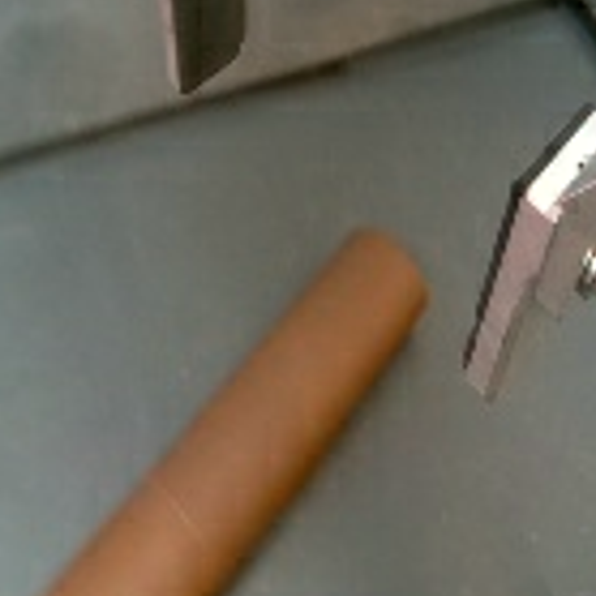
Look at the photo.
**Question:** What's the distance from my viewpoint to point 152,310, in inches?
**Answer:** 9.7 in.

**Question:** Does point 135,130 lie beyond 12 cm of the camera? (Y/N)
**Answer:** Y.

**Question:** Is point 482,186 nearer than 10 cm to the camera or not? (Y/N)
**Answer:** N.

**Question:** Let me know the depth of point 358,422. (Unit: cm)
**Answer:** 22.3 cm.

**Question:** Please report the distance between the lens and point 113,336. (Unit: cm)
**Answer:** 24.1 cm.

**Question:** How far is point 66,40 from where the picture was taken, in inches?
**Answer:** 11.0 in.

